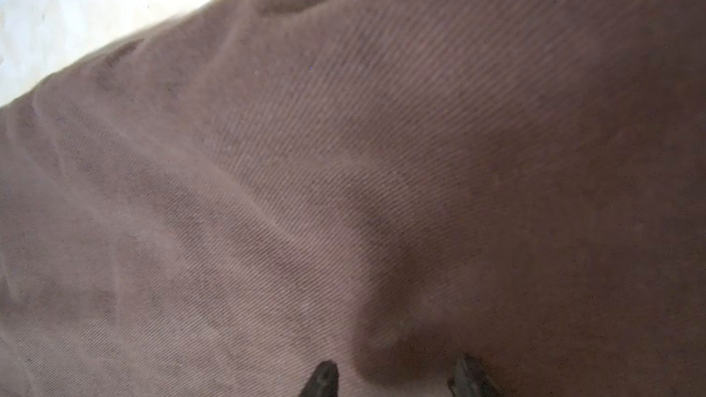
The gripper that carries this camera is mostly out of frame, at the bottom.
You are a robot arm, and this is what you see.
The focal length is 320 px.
Input: Is the fabric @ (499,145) positioned to the left or right of the gripper in this frame?
Output: Right
Input: Along the gripper frame's vertical axis, how far is the fabric from where the gripper points? I need it in cm. A rough figure will do.
Output: Up 6 cm
